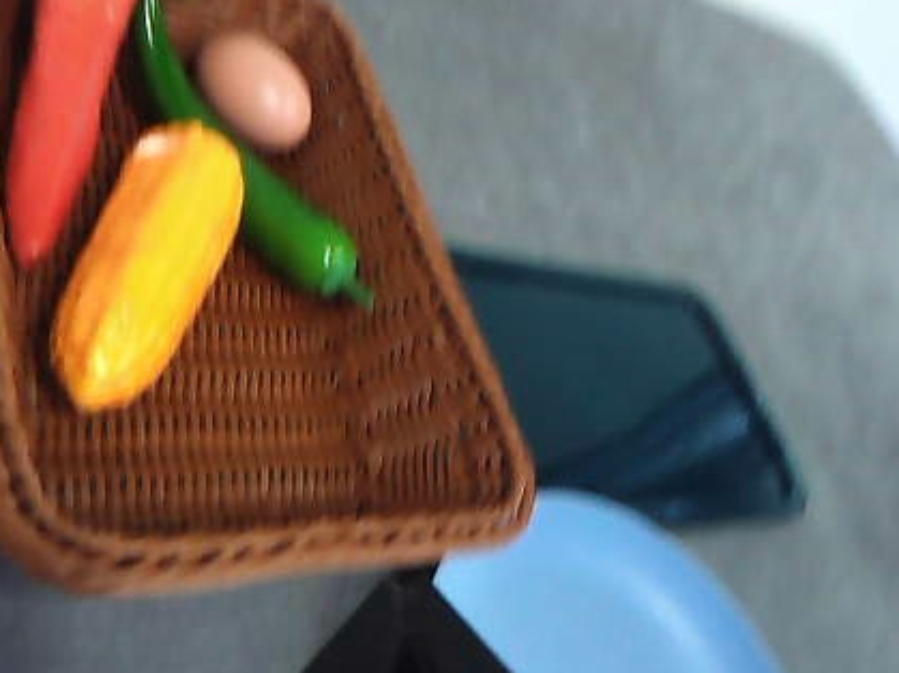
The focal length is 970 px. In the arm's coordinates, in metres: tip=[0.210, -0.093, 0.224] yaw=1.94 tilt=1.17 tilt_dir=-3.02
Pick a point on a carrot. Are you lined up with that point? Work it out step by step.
Carrot: at (61, 82)
Spot straight below the gripper: below the image
Offset right in the image ≈ -0.070 m
Offset up in the image ≈ 0.266 m
Image right, in the arm's axes = (cos(yaw), sin(yaw)) = (cos(1.94), sin(1.94)) = (-0.361, 0.933)
Image up, in the arm's axes = (-sin(yaw), cos(yaw)) = (-0.933, -0.361)
Move = offset right × image right + offset up × image up = -0.070 × (-0.361, 0.933) + 0.266 × (-0.933, -0.361) = (-0.223, -0.161) m
Target = tip + move = (0.210, -0.093) + (-0.223, -0.161) = (-0.013, -0.254) m
Length of the move = √((-0.223)² + (-0.161)²) = 0.275 m
Lined up (within 0.02 m)? 0.275 ≥ 0.02, so no
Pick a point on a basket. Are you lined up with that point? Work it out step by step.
Basket: at (267, 500)
Spot straight below the gripper: below the image
Offset right in the image ≈ 0.048 m
Offset up in the image ≈ 0.149 m
Image right, in the arm's axes = (cos(yaw), sin(yaw)) = (cos(1.94), sin(1.94)) = (-0.361, 0.933)
Image up, in the arm's axes = (-sin(yaw), cos(yaw)) = (-0.933, -0.361)
Move = offset right × image right + offset up × image up = 0.048 × (-0.361, 0.933) + 0.149 × (-0.933, -0.361) = (-0.156, -0.009) m
Target = tip + move = (0.210, -0.093) + (-0.156, -0.009) = (0.054, -0.102) m
Length of the move = √((-0.156)² + (-0.009)²) = 0.156 m
Lined up (within 0.02 m)? 0.156 ≥ 0.02, so no
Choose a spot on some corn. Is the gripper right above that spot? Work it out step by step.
Corn: at (149, 262)
Spot straight below the gripper: below the image
Offset right in the image ≈ -0.023 m
Offset up in the image ≈ 0.190 m
Image right, in the arm's axes = (cos(yaw), sin(yaw)) = (cos(1.94), sin(1.94)) = (-0.361, 0.933)
Image up, in the arm's axes = (-sin(yaw), cos(yaw)) = (-0.933, -0.361)
Move = offset right × image right + offset up × image up = -0.023 × (-0.361, 0.933) + 0.190 × (-0.933, -0.361) = (-0.169, -0.090) m
Target = tip + move = (0.210, -0.093) + (-0.169, -0.090) = (0.041, -0.183) m
Length of the move = √((-0.169)² + (-0.090)²) = 0.191 m
Lined up (within 0.02 m)? 0.191 ≥ 0.02, so no
